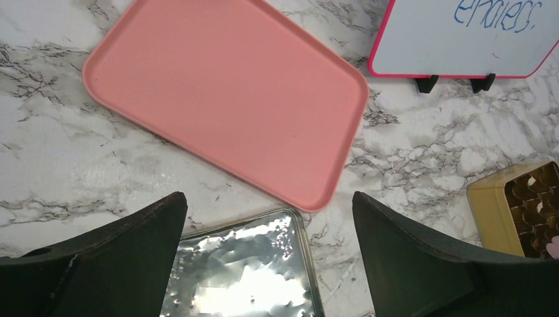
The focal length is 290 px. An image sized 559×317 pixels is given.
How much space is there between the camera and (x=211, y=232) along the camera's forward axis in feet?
1.007

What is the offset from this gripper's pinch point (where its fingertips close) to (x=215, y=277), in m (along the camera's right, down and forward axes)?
(-0.064, 0.103, 0.153)

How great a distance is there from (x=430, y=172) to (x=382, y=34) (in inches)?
8.96

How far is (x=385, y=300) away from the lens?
0.105 metres

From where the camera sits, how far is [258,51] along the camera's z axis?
365mm

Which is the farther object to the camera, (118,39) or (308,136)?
(308,136)

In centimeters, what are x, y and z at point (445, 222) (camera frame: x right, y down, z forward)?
(26.2, 9.7, 45.2)

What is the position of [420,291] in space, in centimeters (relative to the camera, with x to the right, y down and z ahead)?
(3.8, 3.6, 7.9)

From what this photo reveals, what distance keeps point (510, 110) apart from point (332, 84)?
0.429 m

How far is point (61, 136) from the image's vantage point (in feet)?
0.886

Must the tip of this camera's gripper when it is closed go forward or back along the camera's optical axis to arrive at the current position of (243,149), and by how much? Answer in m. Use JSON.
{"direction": "forward", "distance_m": 0.188}

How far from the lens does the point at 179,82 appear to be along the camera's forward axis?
1.049ft

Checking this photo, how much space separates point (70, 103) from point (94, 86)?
0.027 metres

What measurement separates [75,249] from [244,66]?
0.313 meters

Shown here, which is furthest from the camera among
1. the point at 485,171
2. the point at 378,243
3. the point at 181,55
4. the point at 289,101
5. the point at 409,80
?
the point at 485,171

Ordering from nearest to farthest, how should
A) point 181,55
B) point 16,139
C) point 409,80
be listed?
point 16,139 < point 181,55 < point 409,80

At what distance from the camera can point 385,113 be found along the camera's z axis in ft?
1.437

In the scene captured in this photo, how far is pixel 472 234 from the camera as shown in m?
0.473

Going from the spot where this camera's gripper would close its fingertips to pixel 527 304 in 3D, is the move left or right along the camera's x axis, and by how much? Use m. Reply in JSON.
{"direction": "right", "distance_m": 0.050}

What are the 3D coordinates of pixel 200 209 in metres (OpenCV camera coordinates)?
(-0.089, 0.051, 0.310)

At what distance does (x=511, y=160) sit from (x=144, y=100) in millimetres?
645

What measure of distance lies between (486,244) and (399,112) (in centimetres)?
26.7

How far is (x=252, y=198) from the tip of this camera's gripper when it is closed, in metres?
0.189

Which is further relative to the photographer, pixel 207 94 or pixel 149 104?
pixel 207 94

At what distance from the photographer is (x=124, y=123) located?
29.4 centimetres

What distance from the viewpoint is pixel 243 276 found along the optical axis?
0.314 m
